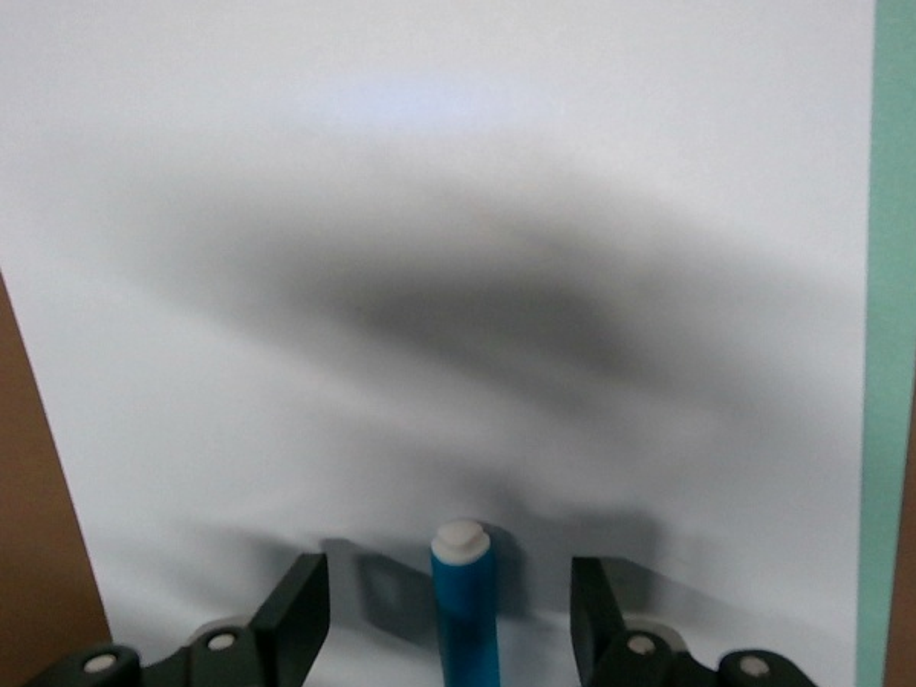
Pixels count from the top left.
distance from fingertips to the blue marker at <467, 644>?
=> My estimate: 1.6 centimetres.
